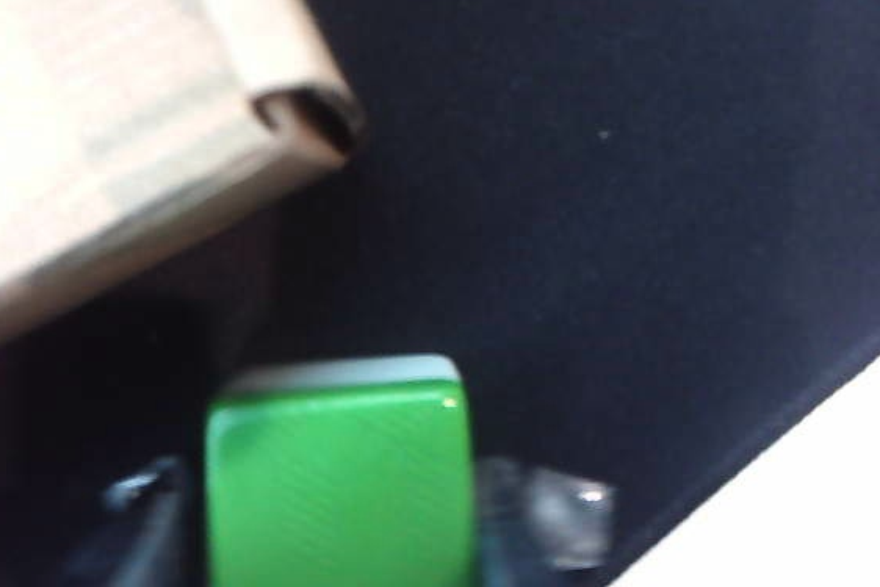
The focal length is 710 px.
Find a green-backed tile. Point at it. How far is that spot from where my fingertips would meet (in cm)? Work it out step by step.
Where the fingertips would meet: pixel (325, 498), depth ~ 9.5 cm
Green-backed tile: pixel (339, 470), depth ~ 8.5 cm
Forward = object depth - fingertip depth = 8.5 - 9.5 = -1.0 cm
Right of the fingertips ~ 0.3 cm
Down from the fingertips ~ -0.7 cm
Straight-line distance = sqrt(forward**2 + right**2 + down**2) = sqrt((-1.0)**2 + 0.3**2 + (-0.7)**2) = 1.3 cm
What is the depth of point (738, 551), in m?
0.112
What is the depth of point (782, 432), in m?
0.111
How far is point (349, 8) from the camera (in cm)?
10.9
